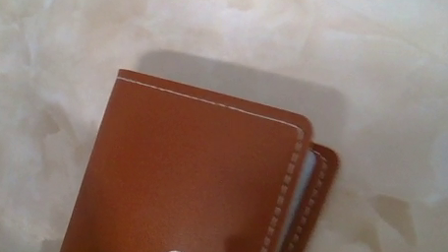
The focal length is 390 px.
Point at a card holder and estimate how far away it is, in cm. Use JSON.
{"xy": [212, 176], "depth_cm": 11.1}
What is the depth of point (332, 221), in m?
0.11
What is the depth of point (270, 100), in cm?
12.5
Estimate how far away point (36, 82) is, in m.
0.17
